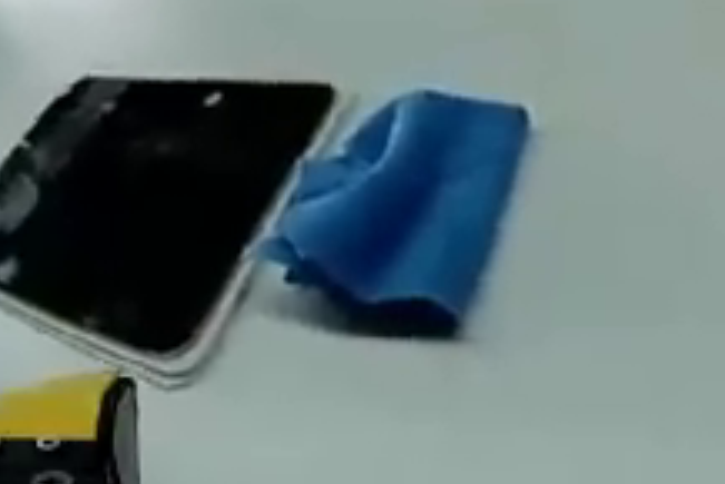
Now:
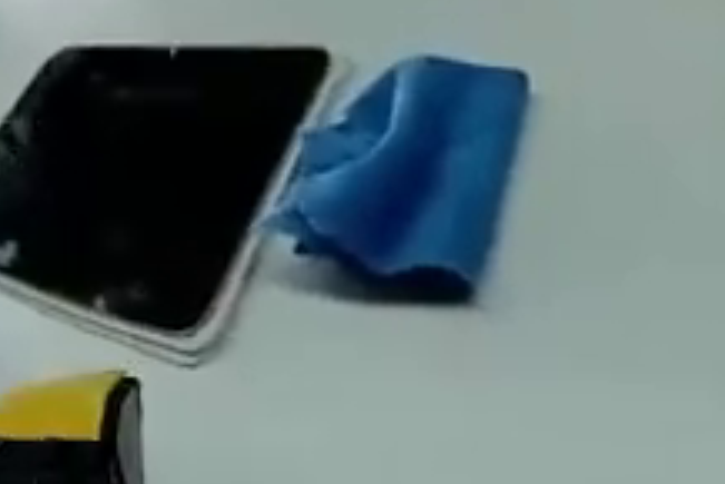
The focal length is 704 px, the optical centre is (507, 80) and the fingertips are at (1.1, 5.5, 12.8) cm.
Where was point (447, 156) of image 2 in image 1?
[441, 190]
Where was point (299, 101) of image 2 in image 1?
[302, 133]
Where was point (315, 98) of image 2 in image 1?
[318, 131]
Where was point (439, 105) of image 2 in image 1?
[436, 138]
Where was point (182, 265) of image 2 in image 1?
[174, 287]
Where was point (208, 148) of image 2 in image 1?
[211, 175]
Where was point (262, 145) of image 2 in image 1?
[262, 174]
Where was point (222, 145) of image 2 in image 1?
[224, 173]
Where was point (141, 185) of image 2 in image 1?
[143, 210]
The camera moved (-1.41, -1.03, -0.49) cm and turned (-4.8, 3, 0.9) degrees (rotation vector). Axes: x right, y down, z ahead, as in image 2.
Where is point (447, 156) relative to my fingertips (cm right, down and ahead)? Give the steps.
In image 1: (441, 190)
Lens distortion: small
Without the rotation = (441, 190) rotated by (4.8, -3, -0.9) degrees = (406, 132)
Disparity in x = 406 - 447 = -41 px
Pixels from centre = 406 - 507 = -101 px
Depth = (focal length * move right - pixels from centre * move ahead) / disparity = (704 * (-1.41) - (-101) * (-0.49)) / (-41) = (-992.64 - 49.49) / (-41) = -1042.13 / (-41) = 25.4 cm
Right of the camera = (x - centre x) * depth / focal length = (447 - 507) * 25.4 / 704 = -2.2 cm
Down from the camera = (y - centre y) * depth / focal length = (156 - 80) * 25.4 / 704 = 2.7 cm
From the fingertips = (right, down, depth) - fingertips = (-2.2, 2.7, 25.4) - (1.1, 5.5, 12.8) = (-3.3, -2.8, 12.6) cm
Would the fingertips close on that exact spot? no
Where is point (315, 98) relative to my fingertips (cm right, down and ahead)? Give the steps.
In image 1: (318, 131)
Lens distortion: small
Without the rotation = (318, 131) rotated by (4.8, -3, -0.9) degrees = (279, 76)
Disparity in x = 279 - 315 = -36 px
Pixels from centre = 279 - 507 = -228 px
Depth = (focal length * move right - pixels from centre * move ahead) / disparity = (704 * (-1.41) - (-228) * (-0.49)) / (-36) = (-992.64 - 111.72) / (-36) = -1104.36 / (-36) = 30.7 cm
Right of the camera ~ -8.5 cm
Down from the camera ~ 0.8 cm
From the fingertips = (right, down, depth) - fingertips = (-8.5, 0.8, 30.7) - (1.1, 5.5, 12.8) = (-9.6, -4.7, 17.9) cm
Would the fingertips close on that exact spot? no
